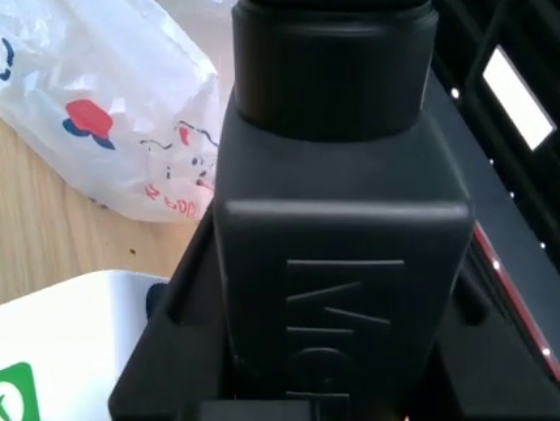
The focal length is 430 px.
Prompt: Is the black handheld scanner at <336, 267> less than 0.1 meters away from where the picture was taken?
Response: Yes.

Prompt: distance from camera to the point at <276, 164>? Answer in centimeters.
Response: 6.2 centimeters.

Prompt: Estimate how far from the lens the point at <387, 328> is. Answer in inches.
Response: 2.6 inches.

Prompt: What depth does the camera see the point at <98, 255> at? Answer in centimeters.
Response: 22.2 centimeters.

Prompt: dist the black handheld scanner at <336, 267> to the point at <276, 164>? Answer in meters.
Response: 0.017 meters.

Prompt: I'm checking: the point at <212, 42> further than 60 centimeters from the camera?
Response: No.

